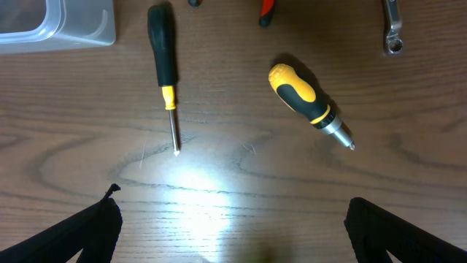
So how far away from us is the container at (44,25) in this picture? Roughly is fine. 15 centimeters
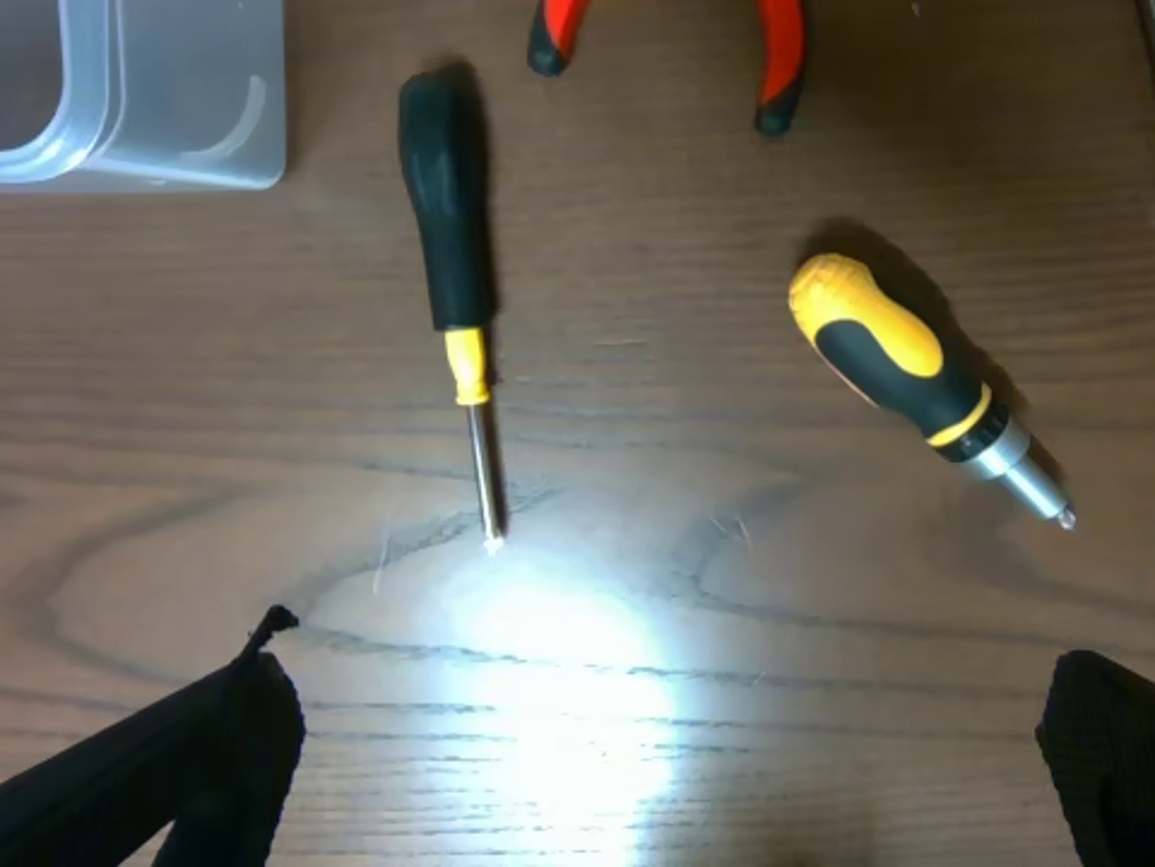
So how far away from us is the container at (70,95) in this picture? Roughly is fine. 15 centimeters
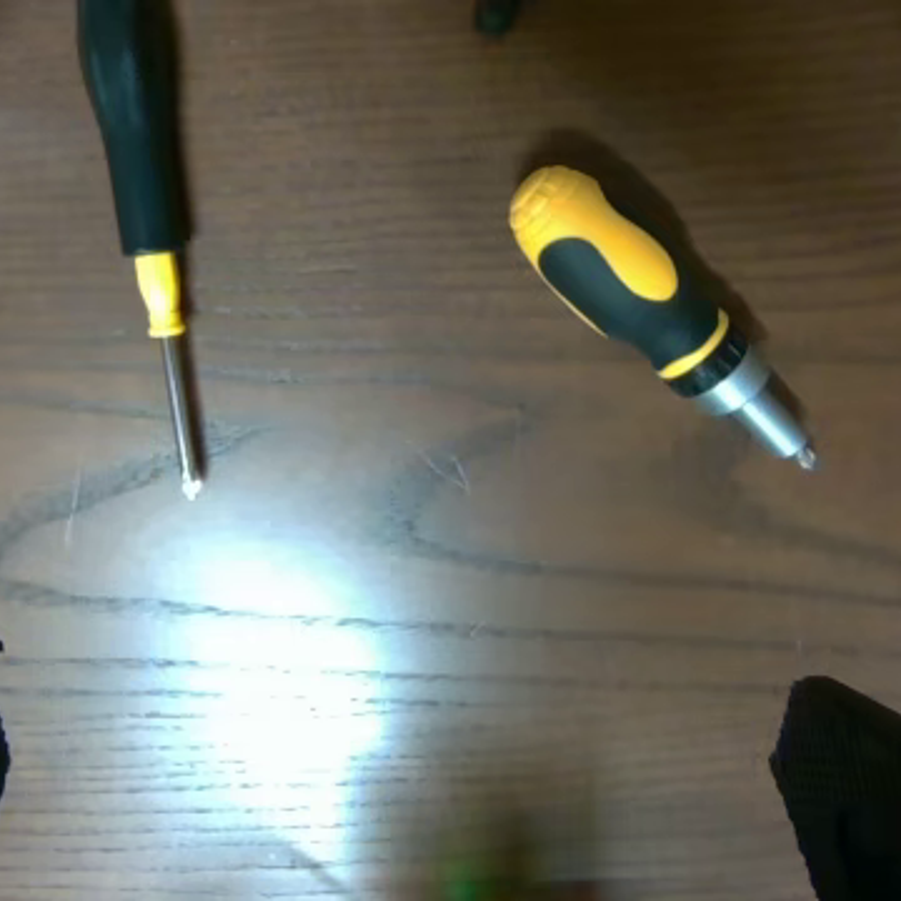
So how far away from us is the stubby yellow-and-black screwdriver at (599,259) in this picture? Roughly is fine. 21 centimeters
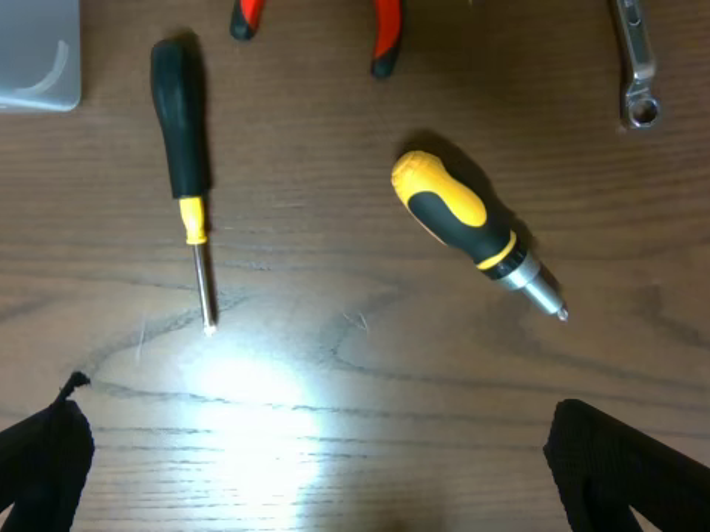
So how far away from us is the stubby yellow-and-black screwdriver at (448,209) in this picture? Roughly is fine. 22 centimeters
